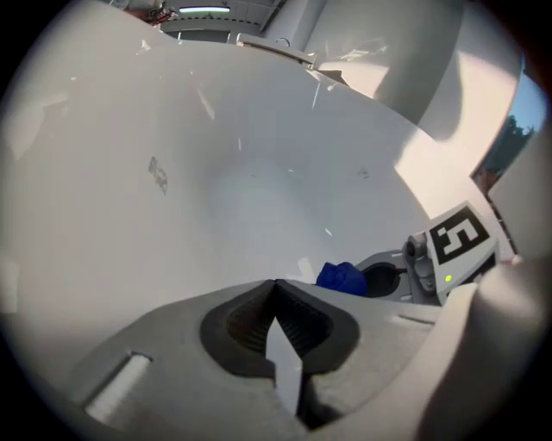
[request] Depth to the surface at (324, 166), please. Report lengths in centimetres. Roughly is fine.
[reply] About 46 centimetres.
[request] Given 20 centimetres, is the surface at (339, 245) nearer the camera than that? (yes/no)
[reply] No.
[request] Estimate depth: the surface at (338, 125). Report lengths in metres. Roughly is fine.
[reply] Somewhere near 0.39 metres.
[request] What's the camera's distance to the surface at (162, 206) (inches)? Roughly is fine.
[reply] 7 inches from the camera.
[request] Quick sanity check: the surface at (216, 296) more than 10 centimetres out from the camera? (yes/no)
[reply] No.
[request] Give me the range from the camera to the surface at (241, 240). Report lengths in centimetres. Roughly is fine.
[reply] It's roughly 35 centimetres from the lens.
